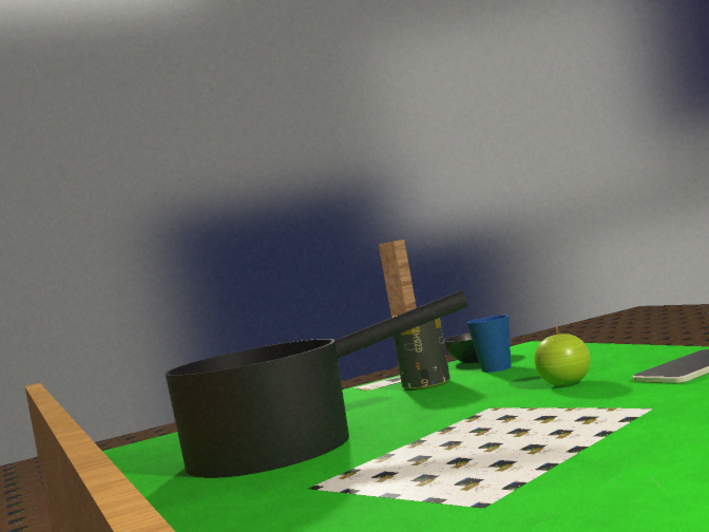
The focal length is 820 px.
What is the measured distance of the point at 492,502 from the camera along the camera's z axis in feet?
2.074

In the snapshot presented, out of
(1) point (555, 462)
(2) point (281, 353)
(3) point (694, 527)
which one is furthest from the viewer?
(2) point (281, 353)

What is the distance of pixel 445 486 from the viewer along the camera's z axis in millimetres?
699

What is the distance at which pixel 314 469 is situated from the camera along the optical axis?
2.771ft

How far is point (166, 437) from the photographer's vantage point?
46.97 inches

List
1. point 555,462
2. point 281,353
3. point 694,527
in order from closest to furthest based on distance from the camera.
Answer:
1. point 694,527
2. point 555,462
3. point 281,353

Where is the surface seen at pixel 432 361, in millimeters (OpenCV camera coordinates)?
(114, 140, 1191)

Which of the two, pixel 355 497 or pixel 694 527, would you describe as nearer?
pixel 694 527

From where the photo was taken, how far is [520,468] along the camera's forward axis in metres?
0.710

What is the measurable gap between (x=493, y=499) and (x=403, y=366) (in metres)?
0.568

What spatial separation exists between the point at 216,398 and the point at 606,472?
41.6 centimetres

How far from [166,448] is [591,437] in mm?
597

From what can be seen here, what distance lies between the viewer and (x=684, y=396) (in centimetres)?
85.8

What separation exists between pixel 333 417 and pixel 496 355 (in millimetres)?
389

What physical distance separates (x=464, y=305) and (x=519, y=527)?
440mm

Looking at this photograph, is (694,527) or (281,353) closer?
(694,527)

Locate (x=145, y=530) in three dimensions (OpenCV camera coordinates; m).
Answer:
(-0.085, 0.107, 0.335)

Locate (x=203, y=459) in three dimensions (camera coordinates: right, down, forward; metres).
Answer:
(-0.164, 0.211, 0.895)

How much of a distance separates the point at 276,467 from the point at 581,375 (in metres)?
0.400

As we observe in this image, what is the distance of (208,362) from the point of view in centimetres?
104.1

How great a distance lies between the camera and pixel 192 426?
898 mm

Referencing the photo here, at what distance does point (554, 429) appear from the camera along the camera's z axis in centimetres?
82.2
